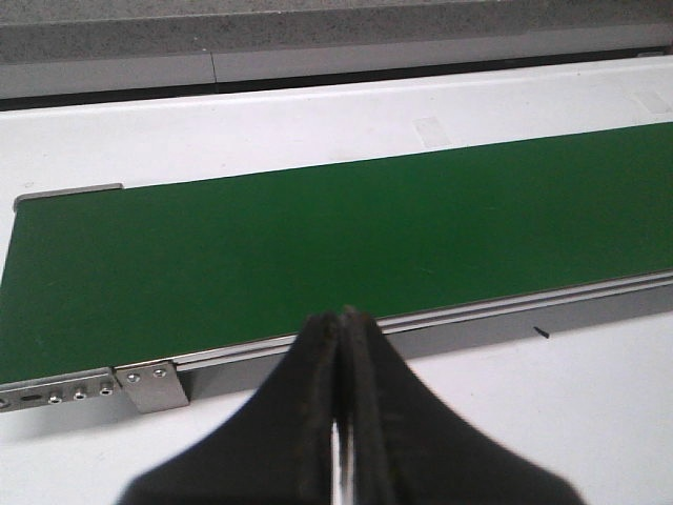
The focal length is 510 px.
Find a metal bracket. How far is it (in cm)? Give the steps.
Position in the image: (153, 386)
Opposite edges: (126, 391), (178, 381)
Span in pixels = sqrt((178 - 126)^2 + (391 - 381)^2) = 53 px
Real span ≈ 3.3 cm
Distance from the camera = focal length * real span / span in pixels = 510 * 3.3 / 53 = 31.8 cm
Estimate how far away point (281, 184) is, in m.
0.413
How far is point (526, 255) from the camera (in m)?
0.378
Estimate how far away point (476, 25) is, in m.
0.582
